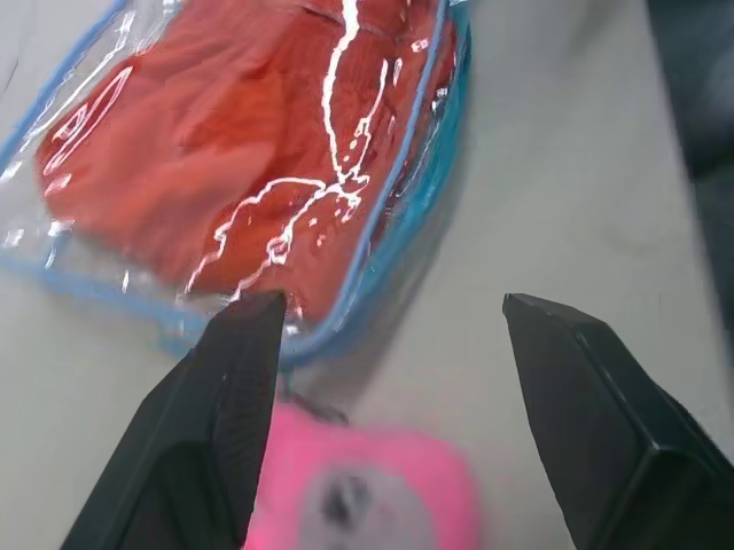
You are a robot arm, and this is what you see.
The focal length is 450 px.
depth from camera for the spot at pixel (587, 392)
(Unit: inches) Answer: 2.7 inches
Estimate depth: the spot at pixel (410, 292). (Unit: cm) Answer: 22.0 centimeters
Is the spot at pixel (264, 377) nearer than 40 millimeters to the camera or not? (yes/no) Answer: no
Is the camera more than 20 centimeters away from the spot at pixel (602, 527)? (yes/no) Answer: no
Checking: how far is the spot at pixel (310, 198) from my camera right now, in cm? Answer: 22.0 centimeters
